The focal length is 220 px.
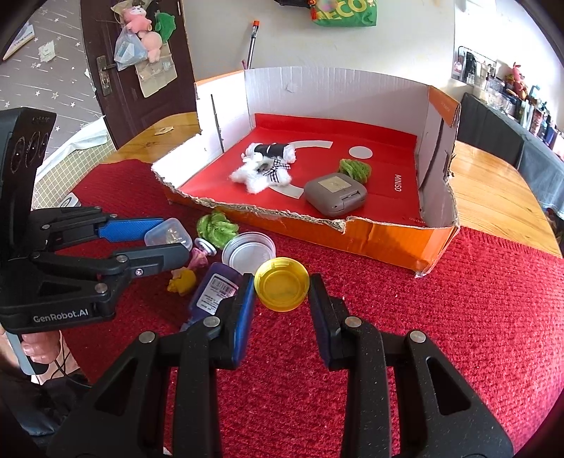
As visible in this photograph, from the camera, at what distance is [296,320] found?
0.134m

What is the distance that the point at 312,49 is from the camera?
0.951 meters

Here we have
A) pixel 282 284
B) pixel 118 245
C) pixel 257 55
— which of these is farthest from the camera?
pixel 257 55

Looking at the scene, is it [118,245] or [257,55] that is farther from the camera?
[257,55]

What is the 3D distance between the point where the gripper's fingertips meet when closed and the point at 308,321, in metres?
0.032

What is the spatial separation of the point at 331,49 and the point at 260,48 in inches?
17.72

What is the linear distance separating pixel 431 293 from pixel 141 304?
232mm

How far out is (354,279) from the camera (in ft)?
0.491

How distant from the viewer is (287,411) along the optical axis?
92 mm

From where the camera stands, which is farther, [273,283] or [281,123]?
[281,123]

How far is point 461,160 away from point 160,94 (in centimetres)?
161.7

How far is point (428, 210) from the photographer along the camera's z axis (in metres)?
0.168

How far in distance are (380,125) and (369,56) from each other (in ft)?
3.461

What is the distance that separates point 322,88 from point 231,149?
0.524ft

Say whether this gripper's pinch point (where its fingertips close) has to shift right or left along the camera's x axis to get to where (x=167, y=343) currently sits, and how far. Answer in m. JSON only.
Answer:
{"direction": "left", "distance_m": 0.045}

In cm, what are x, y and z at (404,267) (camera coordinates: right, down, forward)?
(9.8, 3.4, 15.0)

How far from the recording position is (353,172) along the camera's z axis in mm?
203

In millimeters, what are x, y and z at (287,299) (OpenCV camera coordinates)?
(4, 41, 113)

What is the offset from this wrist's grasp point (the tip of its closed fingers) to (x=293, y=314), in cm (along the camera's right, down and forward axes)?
(0.8, 2.3, 0.8)

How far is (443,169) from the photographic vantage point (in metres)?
0.145

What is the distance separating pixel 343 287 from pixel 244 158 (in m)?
0.178

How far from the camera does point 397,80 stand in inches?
8.06

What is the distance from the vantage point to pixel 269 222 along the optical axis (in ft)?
0.568

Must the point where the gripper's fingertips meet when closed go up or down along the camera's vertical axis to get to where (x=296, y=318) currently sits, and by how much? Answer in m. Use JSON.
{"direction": "down", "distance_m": 0.026}

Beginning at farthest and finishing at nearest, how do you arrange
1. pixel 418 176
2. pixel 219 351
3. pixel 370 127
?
pixel 370 127 → pixel 418 176 → pixel 219 351

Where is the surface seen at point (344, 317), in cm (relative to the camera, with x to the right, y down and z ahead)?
(2.6, 3.9, 8.2)

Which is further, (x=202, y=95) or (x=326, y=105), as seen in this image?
(x=326, y=105)
